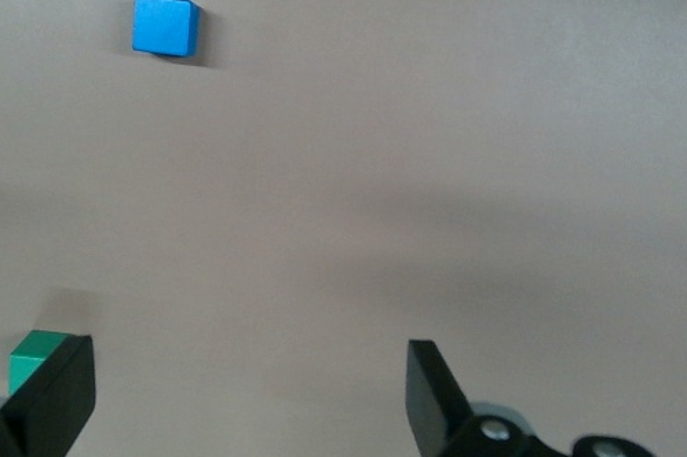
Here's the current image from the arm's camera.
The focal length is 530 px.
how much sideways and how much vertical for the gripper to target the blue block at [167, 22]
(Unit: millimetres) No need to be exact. To face the blue block at [167, 22] head-on, the hand should translate 95 millimeters left and 143 millimeters up.
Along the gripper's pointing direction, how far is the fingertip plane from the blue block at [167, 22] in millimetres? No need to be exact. Measured along the approach axis, the fingertips are short of the blue block at [167, 22] by 322 millimeters.
